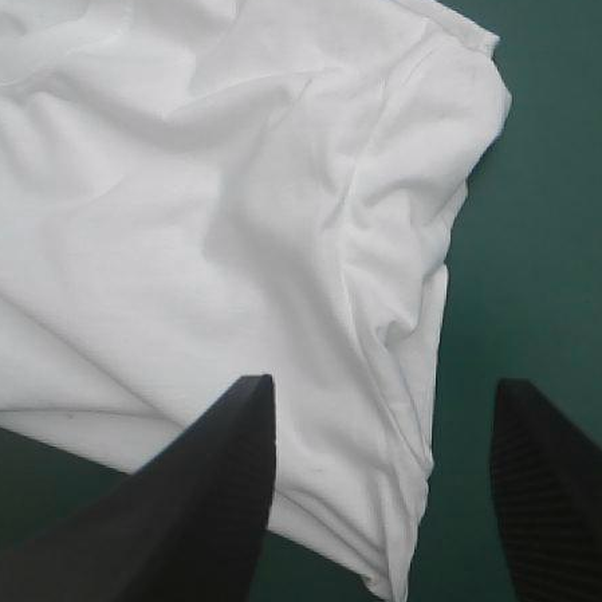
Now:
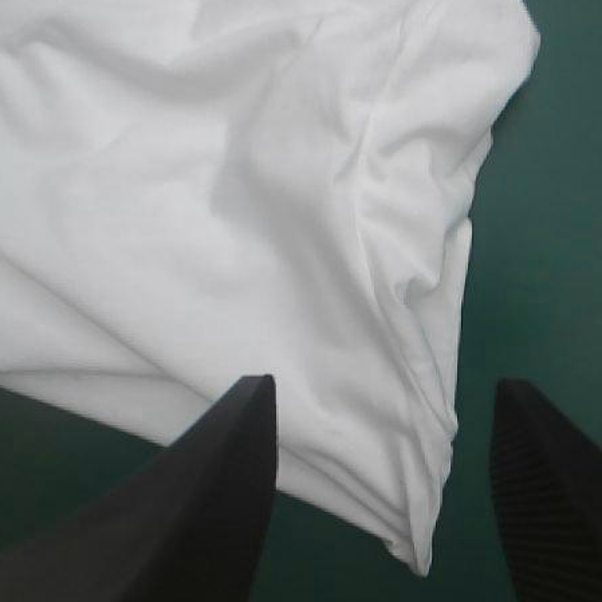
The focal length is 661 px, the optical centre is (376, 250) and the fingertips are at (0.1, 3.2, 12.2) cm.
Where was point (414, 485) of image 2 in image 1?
[391, 521]
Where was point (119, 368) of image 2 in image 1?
[115, 407]
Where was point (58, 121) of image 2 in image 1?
[60, 168]
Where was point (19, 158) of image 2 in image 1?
[22, 202]
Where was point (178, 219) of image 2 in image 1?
[173, 262]
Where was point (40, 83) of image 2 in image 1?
[44, 132]
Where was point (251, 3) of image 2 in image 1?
[245, 60]
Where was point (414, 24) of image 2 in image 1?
[396, 85]
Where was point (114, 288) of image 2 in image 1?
[112, 330]
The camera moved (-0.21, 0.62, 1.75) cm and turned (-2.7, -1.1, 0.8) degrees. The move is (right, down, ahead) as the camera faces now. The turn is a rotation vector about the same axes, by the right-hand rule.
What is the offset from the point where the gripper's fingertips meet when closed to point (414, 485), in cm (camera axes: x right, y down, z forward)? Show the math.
In image 1: (391, 521)
Lens distortion: small
Corrected for the turn = (391, 521) rotated by (2.7, 1.1, -0.8) degrees = (407, 485)
Shift in x = 407 − 414 = -7 px, too small to triangulate
Estimated depth ≈ 28.0 cm
Right of the camera = (x − centre x) × depth / focal length = (414 − 376) × 28.0 / 661 = 1.6 cm
Down from the camera = (y − centre y) × depth / focal length = (485 − 250) × 28.0 / 661 = 10.0 cm
From the fingertips = (right, down, depth) − fingertips = (1.6, 10.0, 28.0) − (0.1, 3.2, 12.2) = (1.5, 6.8, 15.8) cm
Between the fingers? no
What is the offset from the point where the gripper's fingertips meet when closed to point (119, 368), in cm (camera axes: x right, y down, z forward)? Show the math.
In image 1: (115, 407)
Lens distortion: small, but the point shifts too little to triangulate reliably
Estimated depth ≈ 29.3 cm
Right of the camera = (x − centre x) × depth / focal length = (119 − 376) × 29.3 / 661 = -11.4 cm
Down from the camera = (y − centre y) × depth / focal length = (368 − 250) × 29.3 / 661 = 5.2 cm
From the fingertips = (right, down, depth) − fingertips = (-11.4, 5.2, 29.3) − (0.1, 3.2, 12.2) = (-11.5, 2.0, 17.1) cm
Between the fingers? no
